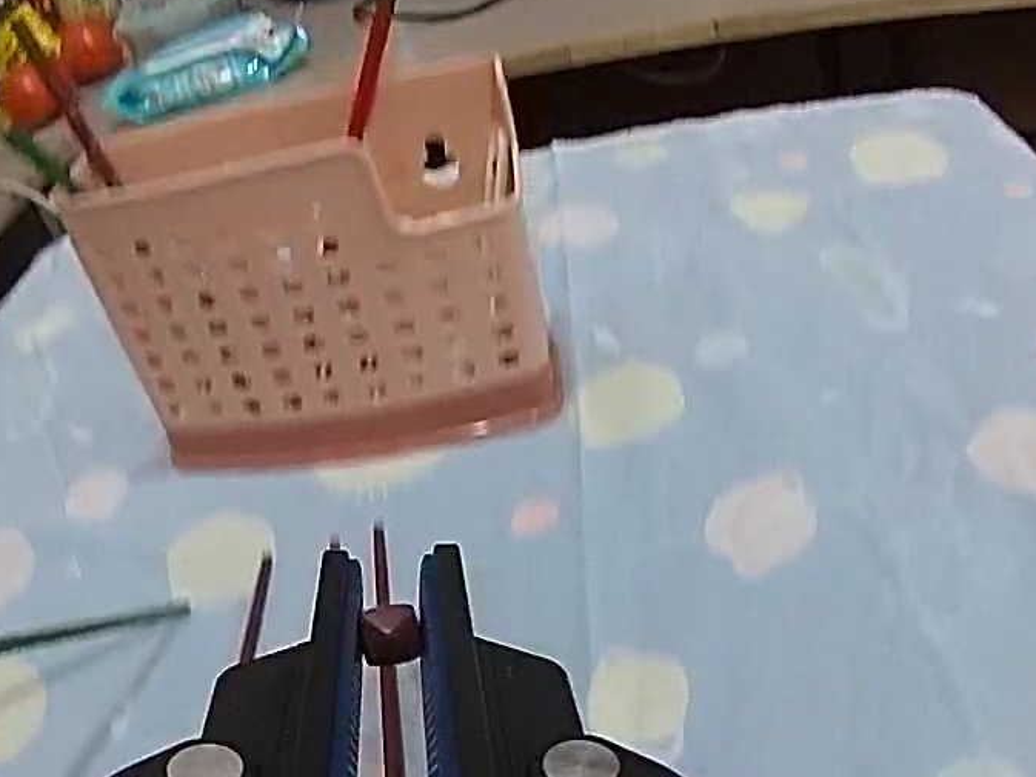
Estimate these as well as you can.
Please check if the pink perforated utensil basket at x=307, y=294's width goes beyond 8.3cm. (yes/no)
Yes

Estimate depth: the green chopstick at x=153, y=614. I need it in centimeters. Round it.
37cm

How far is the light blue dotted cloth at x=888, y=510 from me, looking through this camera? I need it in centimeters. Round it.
31cm

